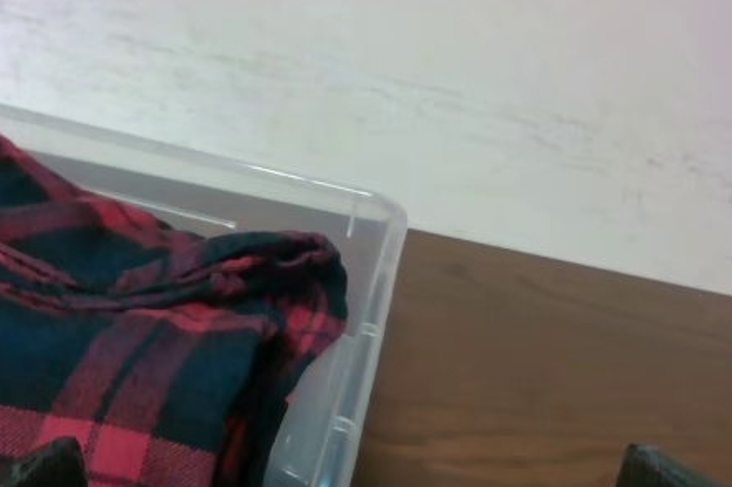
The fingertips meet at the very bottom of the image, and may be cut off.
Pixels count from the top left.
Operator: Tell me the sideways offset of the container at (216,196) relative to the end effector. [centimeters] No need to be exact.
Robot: left 9 centimeters
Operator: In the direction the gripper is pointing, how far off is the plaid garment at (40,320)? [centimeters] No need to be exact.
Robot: 8 centimeters
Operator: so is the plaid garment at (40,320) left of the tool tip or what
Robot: yes
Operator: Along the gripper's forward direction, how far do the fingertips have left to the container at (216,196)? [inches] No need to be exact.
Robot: 10 inches
